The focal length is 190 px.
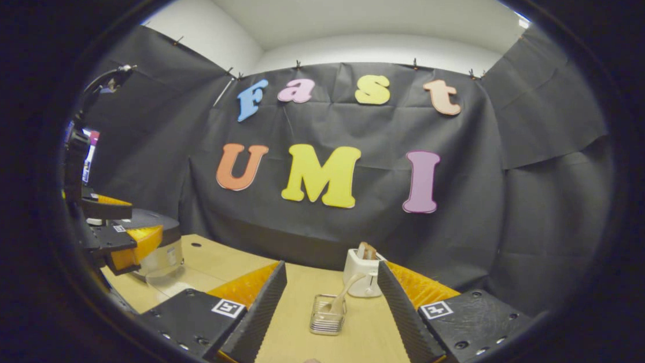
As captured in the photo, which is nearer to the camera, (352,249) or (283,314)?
(283,314)

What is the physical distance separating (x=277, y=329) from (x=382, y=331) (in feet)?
0.84

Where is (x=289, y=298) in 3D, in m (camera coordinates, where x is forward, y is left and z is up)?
(0.467, 0.105, -0.397)

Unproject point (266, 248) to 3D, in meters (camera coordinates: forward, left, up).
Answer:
(0.831, 0.269, -0.357)

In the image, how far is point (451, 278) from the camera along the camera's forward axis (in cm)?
58.2

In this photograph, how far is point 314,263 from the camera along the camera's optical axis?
780 mm

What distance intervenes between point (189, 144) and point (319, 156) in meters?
0.87

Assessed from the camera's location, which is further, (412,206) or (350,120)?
(350,120)

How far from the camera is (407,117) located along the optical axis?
2.646 ft

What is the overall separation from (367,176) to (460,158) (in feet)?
1.47

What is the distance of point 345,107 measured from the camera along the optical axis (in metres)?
0.92

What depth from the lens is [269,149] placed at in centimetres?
96.9

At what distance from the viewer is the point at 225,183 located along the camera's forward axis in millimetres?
965

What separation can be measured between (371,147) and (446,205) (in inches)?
17.50

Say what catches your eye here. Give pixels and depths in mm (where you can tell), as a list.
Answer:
- shiny rice cooker (161, 253)
- chopstick holder (325, 318)
- toaster (365, 268): 517 mm

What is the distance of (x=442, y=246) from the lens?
64.3cm

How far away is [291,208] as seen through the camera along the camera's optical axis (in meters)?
0.85

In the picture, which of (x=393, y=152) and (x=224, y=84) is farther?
(x=224, y=84)
